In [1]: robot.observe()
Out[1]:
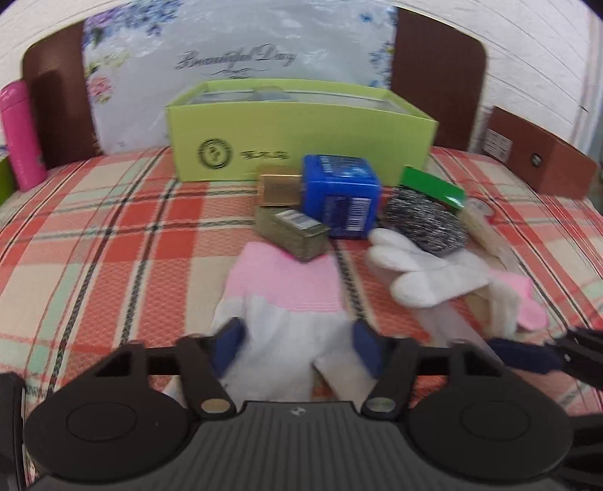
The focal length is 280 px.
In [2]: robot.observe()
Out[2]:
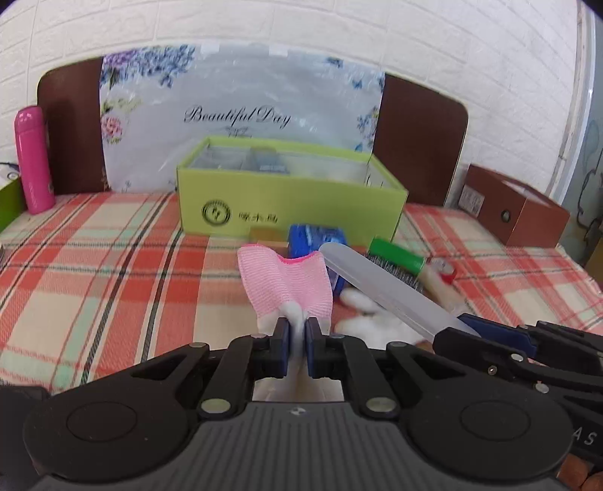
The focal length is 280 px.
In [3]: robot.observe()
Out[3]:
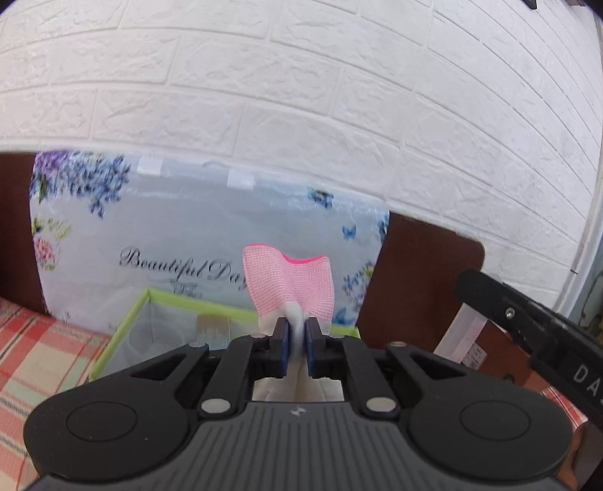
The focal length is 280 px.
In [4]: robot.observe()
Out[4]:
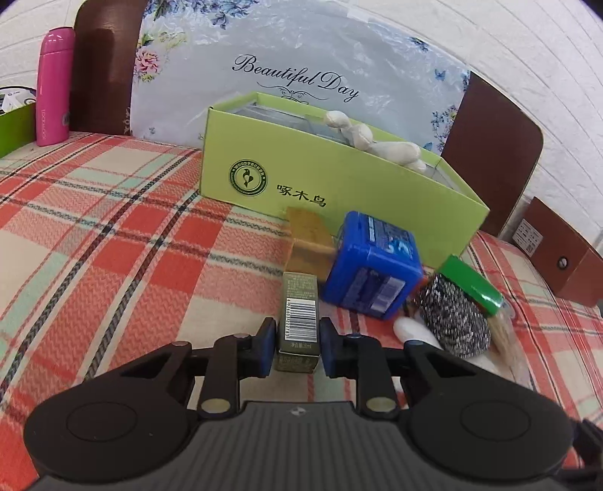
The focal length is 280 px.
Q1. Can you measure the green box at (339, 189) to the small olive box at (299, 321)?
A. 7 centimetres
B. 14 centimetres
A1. B

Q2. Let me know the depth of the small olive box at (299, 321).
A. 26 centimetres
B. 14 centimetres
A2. B

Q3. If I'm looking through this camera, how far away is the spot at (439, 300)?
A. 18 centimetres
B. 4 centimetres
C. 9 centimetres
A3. A

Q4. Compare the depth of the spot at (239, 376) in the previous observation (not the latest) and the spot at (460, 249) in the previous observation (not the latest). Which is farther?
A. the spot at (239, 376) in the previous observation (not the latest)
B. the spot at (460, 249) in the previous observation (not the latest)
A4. B

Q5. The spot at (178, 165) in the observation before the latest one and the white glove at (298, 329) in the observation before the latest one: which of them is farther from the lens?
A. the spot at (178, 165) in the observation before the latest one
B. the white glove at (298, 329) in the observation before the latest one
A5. A

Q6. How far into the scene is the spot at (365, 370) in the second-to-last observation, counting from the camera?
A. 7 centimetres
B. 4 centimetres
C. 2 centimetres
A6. A

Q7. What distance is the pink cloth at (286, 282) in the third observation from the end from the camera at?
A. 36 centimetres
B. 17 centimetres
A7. B

